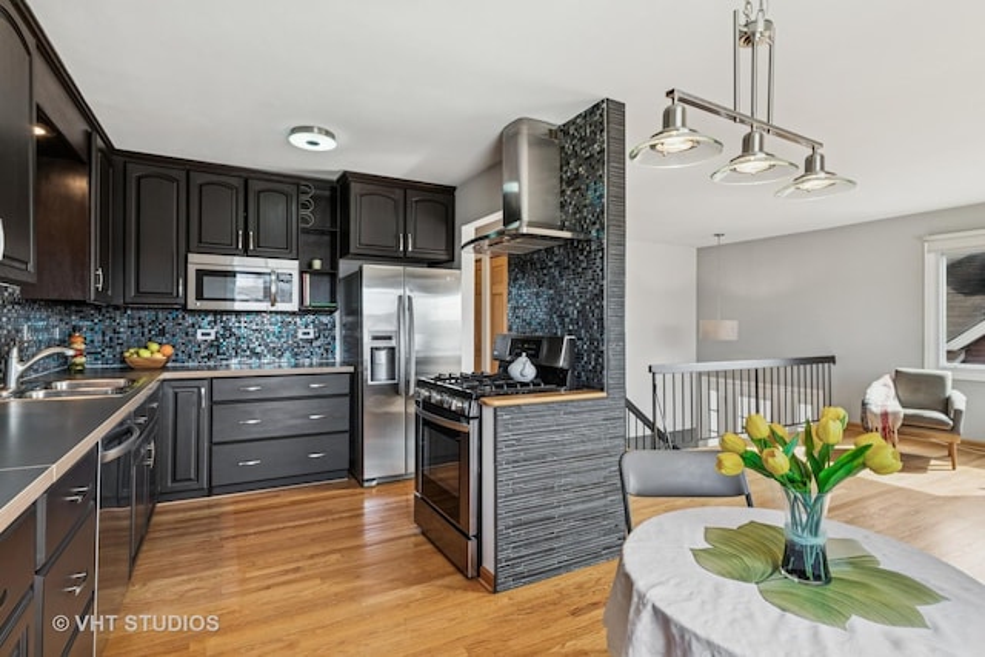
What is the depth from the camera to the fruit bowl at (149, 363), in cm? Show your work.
Edge pixels: (124, 360), (168, 360)
True size across the line of sight ≈ 31.4 cm
Apparent size = 168 - 124 = 44 px
Focal length ≈ 520 px
Distance from the camera = focal length × true size / apparent size = 520 × 31.4 / 44 = 371.1 cm
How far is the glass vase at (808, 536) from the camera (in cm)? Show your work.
Edge pixels: (806, 493), (806, 583)
True size across the line of sight ≈ 18.1 cm
Apparent size = 583 - 493 = 90 px
Distance from the camera = focal length × true size / apparent size = 520 × 18.1 / 90 = 104.6 cm
